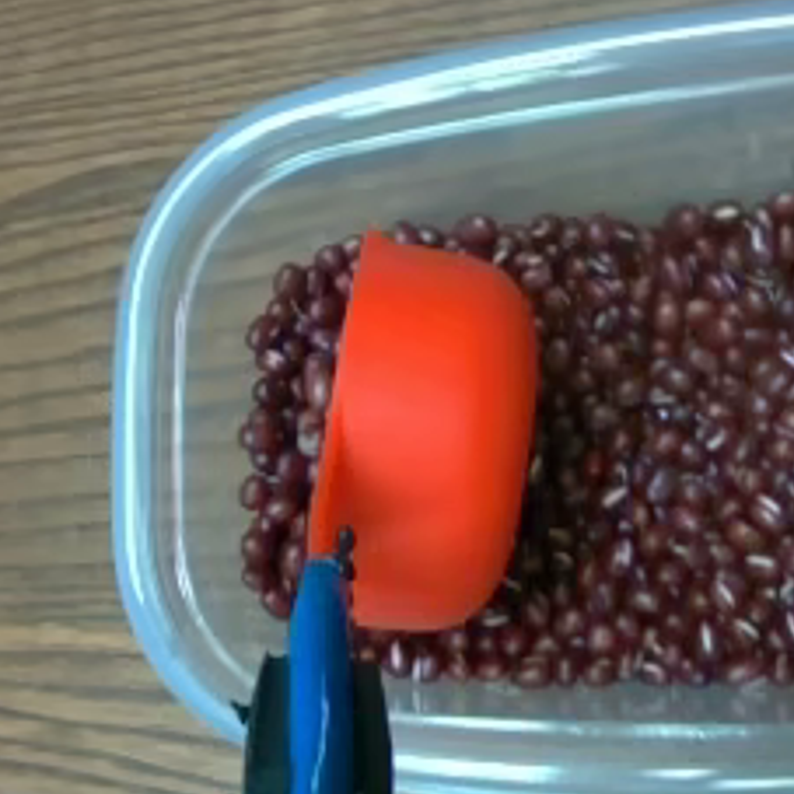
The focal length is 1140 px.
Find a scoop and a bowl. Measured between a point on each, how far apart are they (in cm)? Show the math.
Scoop: pixel (428, 435), depth ≈ 16.4 cm
Bowl: pixel (627, 117), depth ≈ 18.8 cm
Difference in the image plane ≈ 6.4 cm
Depth difference = 18.8 − 16.4 = 2.4 cm
Total distance = √(difference in the image plane² + depth difference²) = √(6.4² + 2.4²) = 6.8 cm
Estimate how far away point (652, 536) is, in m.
0.210
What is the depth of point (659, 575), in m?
0.208
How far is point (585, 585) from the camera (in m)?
0.211
